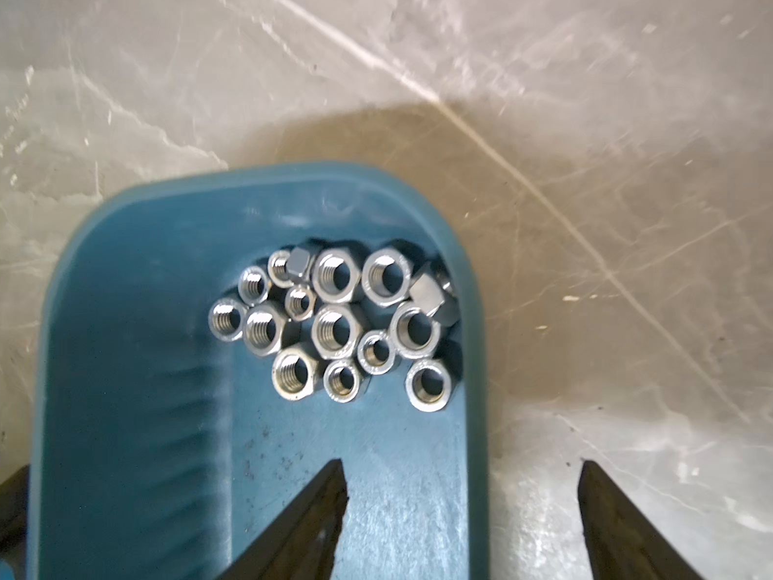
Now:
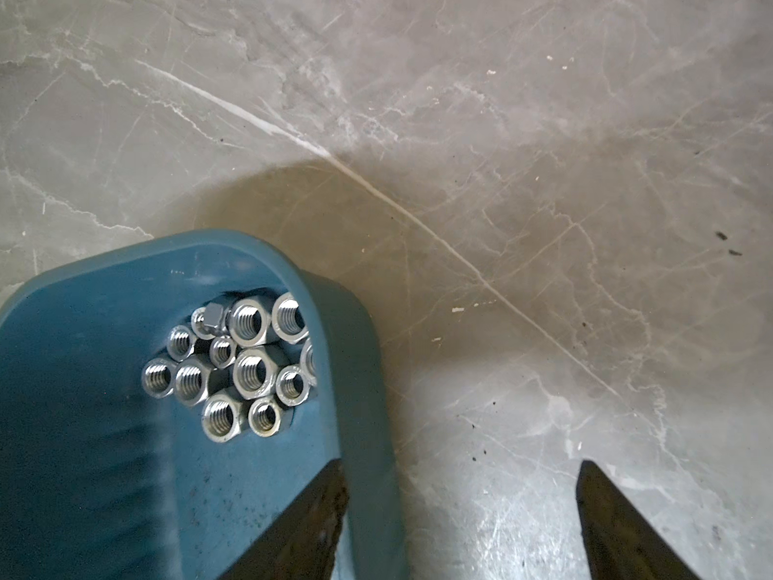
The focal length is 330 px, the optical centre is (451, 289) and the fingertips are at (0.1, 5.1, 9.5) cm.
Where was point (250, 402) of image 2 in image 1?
[327, 362]
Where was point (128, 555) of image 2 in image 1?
[180, 497]
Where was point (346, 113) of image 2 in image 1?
[465, 55]
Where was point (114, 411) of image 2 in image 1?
[178, 348]
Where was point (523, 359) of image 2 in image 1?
[641, 365]
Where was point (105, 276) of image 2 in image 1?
[195, 200]
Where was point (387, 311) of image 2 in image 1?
[487, 288]
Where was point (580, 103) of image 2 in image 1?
[758, 79]
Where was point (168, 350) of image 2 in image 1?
[239, 291]
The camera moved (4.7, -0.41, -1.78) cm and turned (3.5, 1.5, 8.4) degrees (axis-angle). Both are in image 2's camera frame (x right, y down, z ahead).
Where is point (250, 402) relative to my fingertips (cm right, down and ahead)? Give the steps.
Same point in image 1: (327, 362)
Lens distortion: small
With the camera's turn undone = (327, 362) rotated by (-3.5, -1.5, -8.4) degrees = (329, 403)
Disparity in x = 329 − 250 = 79 px
Pixels from centre = 329 − 451 = -122 px
Depth = (focal length × move right − pixels from centre × move ahead) ÷ disparity = (330 × 4.7 − (-122) × (-1.78)) ÷ 79 = (1551 − 217.16) ÷ 79 = 1333.84 ÷ 79 = 16.9 cm
Right of the camera ≈ -10.4 cm
Down from the camera ≈ 5.4 cm
From the fingertips = (right, down, depth) − fingertips = (-10.4, 5.4, 16.9) − (0.1, 5.1, 9.5) = (-10.5, 0.3, 7.4) cm
Between the fingers? no
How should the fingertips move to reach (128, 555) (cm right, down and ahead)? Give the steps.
Same point in image 1: (180, 497)
Lens distortion: small
With the camera's turn undone = (180, 497) rotated by (-3.5, -1.5, -8.4) degrees = (190, 573)
Disparity in x = 190 − 128 = 62 px
Pixels from centre = 190 − 451 = -261 px
Depth = (focal length × move right − pixels from centre × move ahead) ÷ disparity = (330 × 4.7 − (-261) × (-1.78)) ÷ 62 = (1551 − 464.58) ÷ 62 = 1086.42 ÷ 62 = 17.5 cm
Right of the camera ≈ -17.2 cm
Down from the camera ≈ 13.2 cm
From the fingertips = (right, down, depth) − fingertips = (-17.2, 13.2, 17.5) − (0.1, 5.1, 9.5) = (-17.3, 8.1, 8.0) cm
Between the fingers? no
